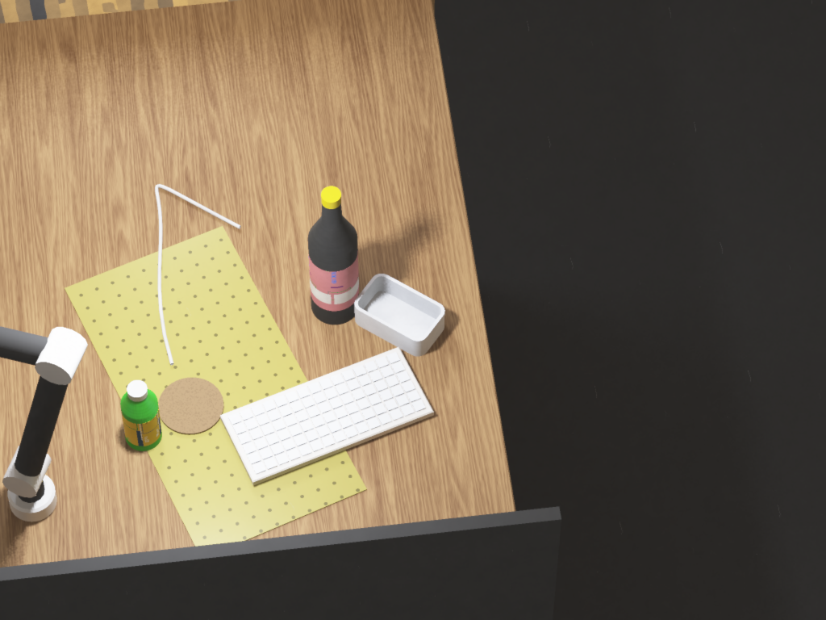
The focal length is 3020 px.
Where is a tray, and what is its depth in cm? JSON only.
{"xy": [399, 315], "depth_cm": 474.3}
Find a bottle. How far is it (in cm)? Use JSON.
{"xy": [140, 416], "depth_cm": 452.8}
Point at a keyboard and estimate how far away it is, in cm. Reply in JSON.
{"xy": [326, 416], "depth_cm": 462.3}
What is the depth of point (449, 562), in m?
4.106
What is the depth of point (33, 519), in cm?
453.4
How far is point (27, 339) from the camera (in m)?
4.162
